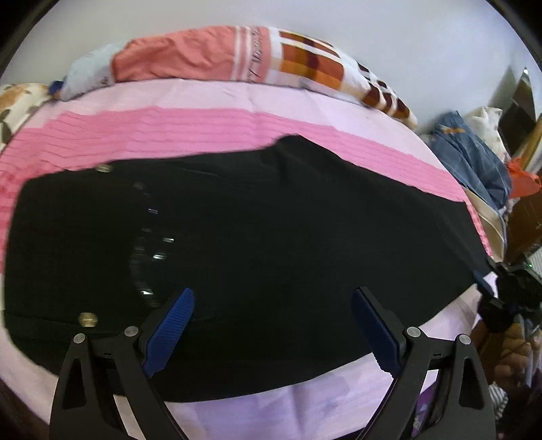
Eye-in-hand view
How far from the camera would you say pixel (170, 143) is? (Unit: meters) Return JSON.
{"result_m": 0.216}
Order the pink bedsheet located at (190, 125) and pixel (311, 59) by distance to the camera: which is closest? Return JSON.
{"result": "pink bedsheet located at (190, 125)"}
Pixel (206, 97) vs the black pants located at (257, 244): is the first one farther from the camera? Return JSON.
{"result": true}
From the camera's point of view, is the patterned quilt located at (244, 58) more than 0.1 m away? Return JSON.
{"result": true}
